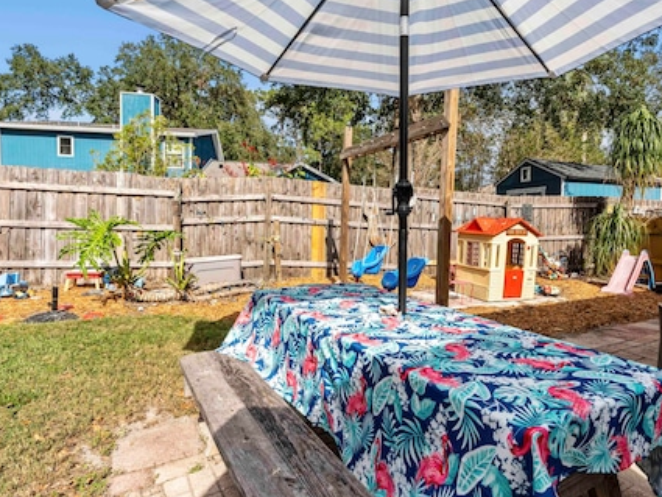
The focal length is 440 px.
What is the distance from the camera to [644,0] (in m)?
2.09

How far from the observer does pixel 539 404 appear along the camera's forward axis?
1.32 m

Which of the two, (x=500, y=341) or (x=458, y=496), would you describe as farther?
(x=500, y=341)

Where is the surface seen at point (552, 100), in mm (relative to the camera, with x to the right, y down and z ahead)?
(11078, -7373, 20829)

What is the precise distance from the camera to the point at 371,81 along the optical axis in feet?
11.5

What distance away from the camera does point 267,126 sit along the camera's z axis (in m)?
34.5

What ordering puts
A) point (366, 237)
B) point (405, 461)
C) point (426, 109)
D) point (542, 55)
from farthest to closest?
point (426, 109) > point (366, 237) > point (542, 55) > point (405, 461)

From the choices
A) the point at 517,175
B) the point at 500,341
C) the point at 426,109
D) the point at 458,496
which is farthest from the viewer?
the point at 517,175

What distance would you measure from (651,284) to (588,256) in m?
2.08

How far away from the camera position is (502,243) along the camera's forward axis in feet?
23.6

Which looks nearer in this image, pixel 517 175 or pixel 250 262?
pixel 250 262

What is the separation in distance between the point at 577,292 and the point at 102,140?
62.8 ft

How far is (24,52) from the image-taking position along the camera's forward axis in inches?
1571

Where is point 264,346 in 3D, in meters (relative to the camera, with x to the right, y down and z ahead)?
(-0.43, 0.66, 3.04)

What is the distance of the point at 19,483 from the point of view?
8.08ft

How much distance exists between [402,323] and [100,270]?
6.26 m

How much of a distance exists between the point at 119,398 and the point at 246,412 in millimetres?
1709

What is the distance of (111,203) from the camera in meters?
7.90

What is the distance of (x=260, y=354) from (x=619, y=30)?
293 cm

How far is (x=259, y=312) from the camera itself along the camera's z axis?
10.5 ft

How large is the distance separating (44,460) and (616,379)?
2.95m

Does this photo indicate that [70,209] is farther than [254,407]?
Yes

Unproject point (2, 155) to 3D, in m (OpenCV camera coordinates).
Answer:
(-13.05, -3.76, 19.57)
